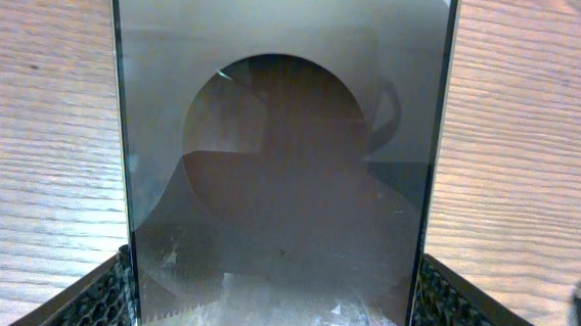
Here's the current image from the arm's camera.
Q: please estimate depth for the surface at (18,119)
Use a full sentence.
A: The distance between the camera and the surface at (18,119) comes out to 0.139 metres.
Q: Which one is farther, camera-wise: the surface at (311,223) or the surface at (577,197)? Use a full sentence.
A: Comparing the surface at (311,223) with the surface at (577,197), the object at greater depth is the surface at (577,197).
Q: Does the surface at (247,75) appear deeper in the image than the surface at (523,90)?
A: no
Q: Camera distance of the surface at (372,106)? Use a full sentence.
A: The surface at (372,106) lies at roughly 0.080 metres from the camera.
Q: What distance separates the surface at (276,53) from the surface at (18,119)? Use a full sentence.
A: Going straight from the surface at (276,53) to the surface at (18,119) covers 0.131 metres.
